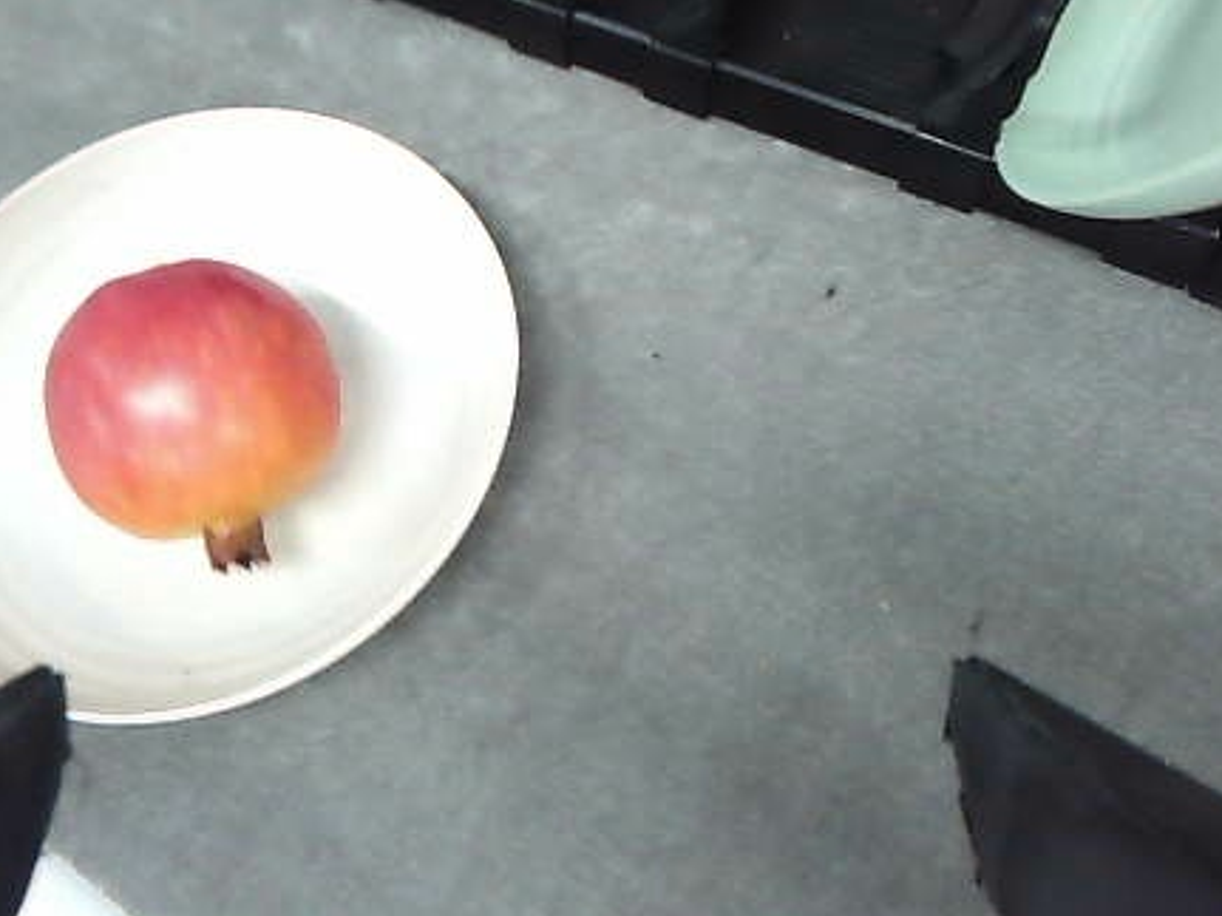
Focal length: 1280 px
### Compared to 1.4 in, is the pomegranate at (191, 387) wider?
yes

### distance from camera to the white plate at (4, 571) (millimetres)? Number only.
377

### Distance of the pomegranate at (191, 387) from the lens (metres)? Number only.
0.322

